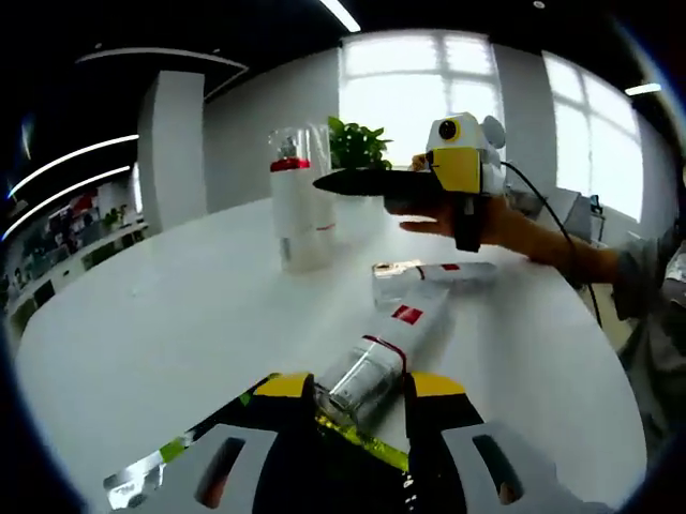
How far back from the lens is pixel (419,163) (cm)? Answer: 101.2 centimeters.
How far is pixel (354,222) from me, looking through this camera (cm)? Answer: 50.4 centimeters.
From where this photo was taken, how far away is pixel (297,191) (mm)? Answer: 228 millimeters.
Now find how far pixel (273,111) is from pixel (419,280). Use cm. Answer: 308.6 centimeters.
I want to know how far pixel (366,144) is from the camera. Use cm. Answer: 84.0 centimeters.
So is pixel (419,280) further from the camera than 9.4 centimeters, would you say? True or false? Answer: True.
